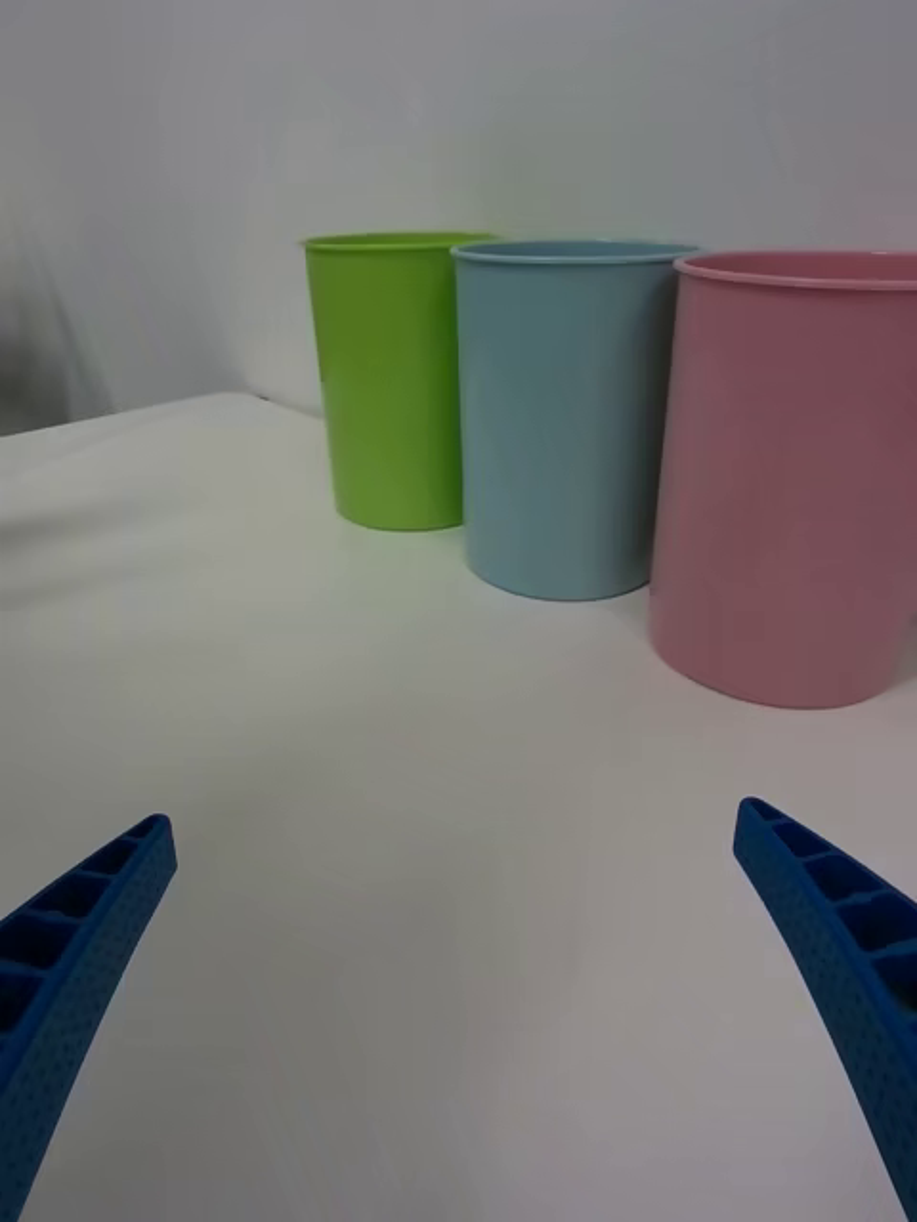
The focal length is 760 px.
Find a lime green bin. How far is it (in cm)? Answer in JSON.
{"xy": [394, 384], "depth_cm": 57.4}
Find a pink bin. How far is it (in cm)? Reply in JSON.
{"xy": [788, 497], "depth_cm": 36.4}
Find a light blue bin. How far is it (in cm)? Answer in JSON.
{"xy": [568, 430], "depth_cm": 46.8}
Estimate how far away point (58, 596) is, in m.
0.554
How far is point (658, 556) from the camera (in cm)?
45.8
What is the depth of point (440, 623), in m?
0.509
